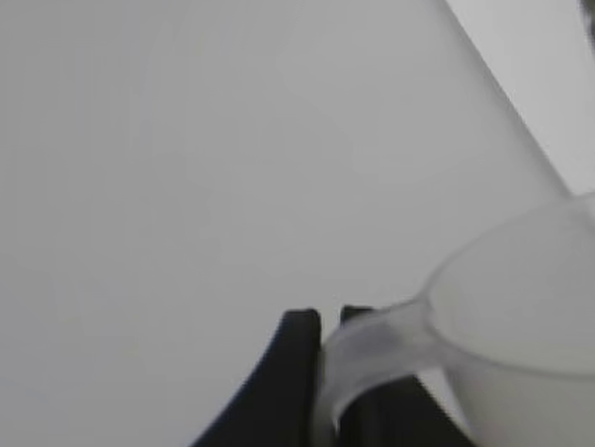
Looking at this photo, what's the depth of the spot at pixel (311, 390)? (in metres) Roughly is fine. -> About 0.09 metres from the camera.
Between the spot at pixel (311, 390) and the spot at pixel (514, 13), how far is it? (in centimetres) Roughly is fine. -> ~45 centimetres
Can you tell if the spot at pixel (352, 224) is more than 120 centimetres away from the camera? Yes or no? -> no
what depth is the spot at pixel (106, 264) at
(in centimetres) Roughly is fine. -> About 48 centimetres from the camera.
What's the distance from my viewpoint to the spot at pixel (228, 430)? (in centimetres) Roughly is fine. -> The spot at pixel (228, 430) sits about 8 centimetres away.
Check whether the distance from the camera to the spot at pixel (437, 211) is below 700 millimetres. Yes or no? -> yes
